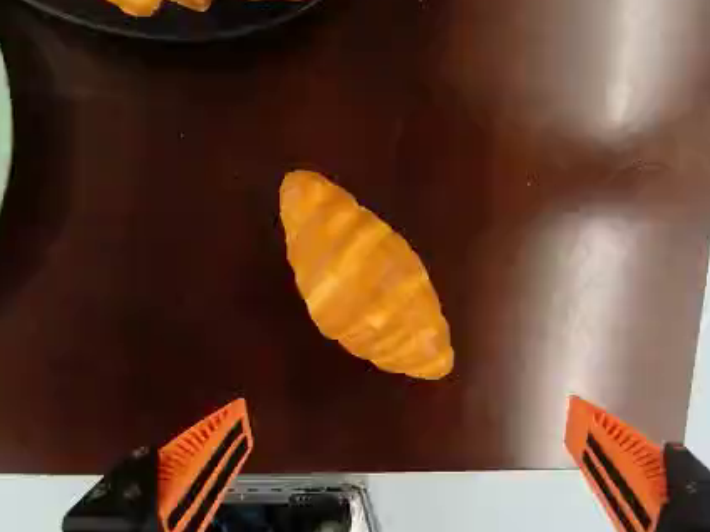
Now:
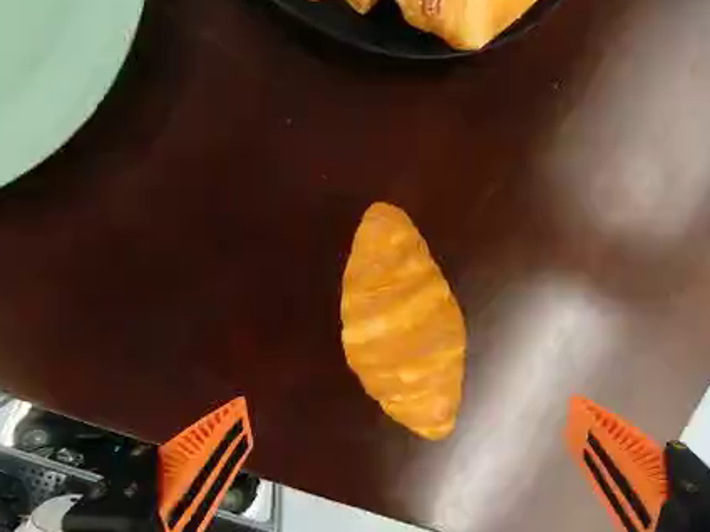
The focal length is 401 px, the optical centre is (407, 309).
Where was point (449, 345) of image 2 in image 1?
[404, 276]
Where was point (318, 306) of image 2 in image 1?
[281, 295]
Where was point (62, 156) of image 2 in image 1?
[1, 247]
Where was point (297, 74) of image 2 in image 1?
[171, 91]
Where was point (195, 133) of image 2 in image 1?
[103, 181]
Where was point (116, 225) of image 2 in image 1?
[69, 289]
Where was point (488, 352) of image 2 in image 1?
[463, 278]
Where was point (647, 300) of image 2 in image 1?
[607, 168]
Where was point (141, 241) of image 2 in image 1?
[97, 295]
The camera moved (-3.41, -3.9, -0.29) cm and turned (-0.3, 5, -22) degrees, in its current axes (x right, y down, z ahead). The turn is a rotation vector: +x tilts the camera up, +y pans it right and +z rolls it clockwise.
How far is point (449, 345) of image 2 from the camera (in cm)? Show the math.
Match in image 1: (404, 276)
Lens distortion: small
Corrected for the turn = (404, 276) rotated by (0.3, -5, 22) degrees = (383, 268)
Parallax in y = 268 − 345 = -77 px
Pixels from centre = 268 − 309 = -41 px
Depth = (focal length × move down − pixels from centre × move ahead) ÷ parallax = (401 × (-3.9) − (-41) × (-0.29)) ÷ (-77) = (-1563.9 − 11.89) ÷ (-77) = -1575.79 ÷ (-77) = 20.5 cm
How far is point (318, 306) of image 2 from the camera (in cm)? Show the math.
Match in image 1: (281, 295)
Lens distortion: small
Corrected for the turn = (281, 295) rotated by (0.3, -5, 22) degrees = (258, 238)
Parallax in y = 238 − 306 = -68 px
Pixels from centre = 238 − 309 = -71 px
Depth = (focal length × move down − pixels from centre × move ahead) ÷ parallax = (401 × (-3.9) − (-71) × (-0.29)) ÷ (-68) = (-1563.9 − 20.59) ÷ (-68) = -1584.49 ÷ (-68) = 23.3 cm
